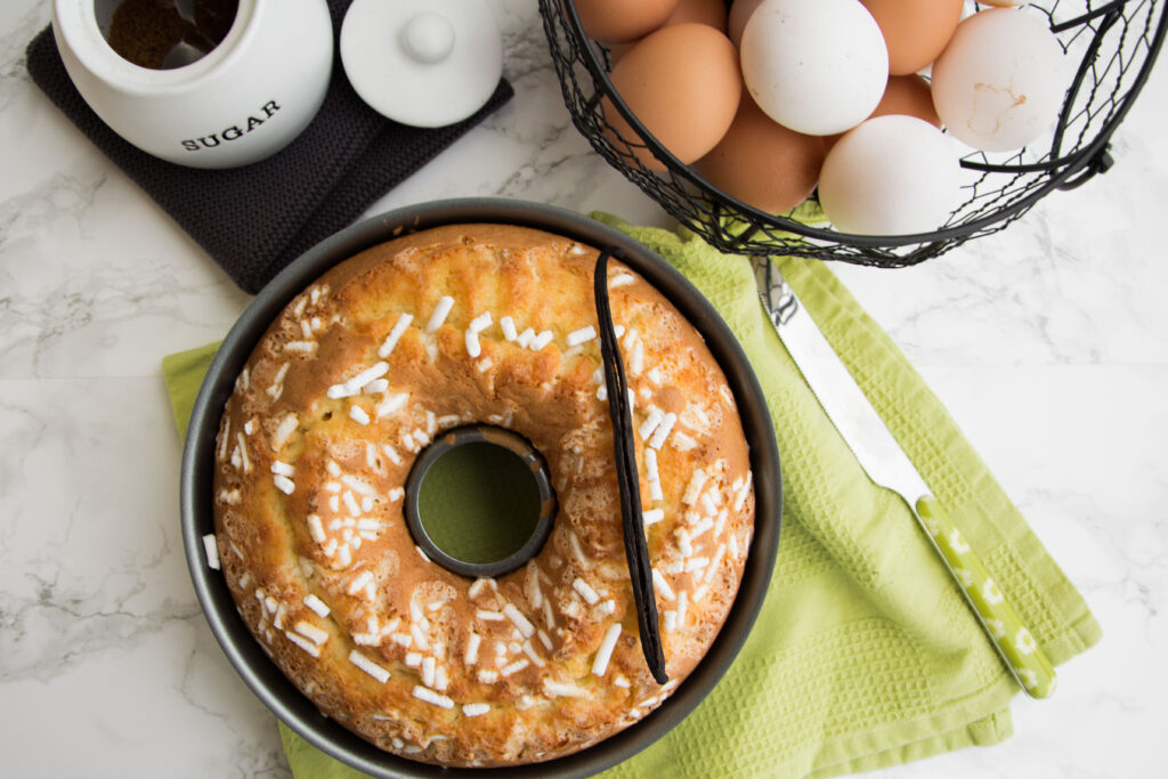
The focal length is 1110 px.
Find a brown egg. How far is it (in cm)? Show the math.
Location: (678, 90)
Endpoints: (635, 154), (716, 31)
Size in the image = sqrt((716 - 635)^2 + (154 - 31)^2) = 147 px
Physical size ≈ 5.6 cm
Distance from the camera = focal length * physical size / size in the image = 1110 * 5.6 / 147 = 42.3 cm
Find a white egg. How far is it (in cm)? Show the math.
Location: (890, 178)
Endpoints: (819, 194), (958, 162)
Size in the image = sqrt((958 - 819)^2 + (194 - 162)^2) = 143 px
Physical size ≈ 5.3 cm
Distance from the camera = focal length * physical size / size in the image = 1110 * 5.3 / 143 = 41.1 cm
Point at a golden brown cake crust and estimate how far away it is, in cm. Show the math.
Location: (359, 463)
Endpoints: (374, 248), (580, 747)
Size in the image = sqrt((580 - 374)^2 + (747 - 248)^2) = 540 px
Physical size ≈ 20.6 cm
Distance from the camera = focal length * physical size / size in the image = 1110 * 20.6 / 540 = 42.3 cm
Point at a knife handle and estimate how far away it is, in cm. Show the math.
Location: (989, 602)
Endpoints: (922, 497), (1048, 694)
Size in the image = sqrt((1048 - 922)^2 + (694 - 497)^2) = 234 px
Physical size ≈ 10.5 cm
Distance from the camera = focal length * physical size / size in the image = 1110 * 10.5 / 234 = 49.8 cm
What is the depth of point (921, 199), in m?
0.413
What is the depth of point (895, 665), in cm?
50.5
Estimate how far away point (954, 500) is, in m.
0.517
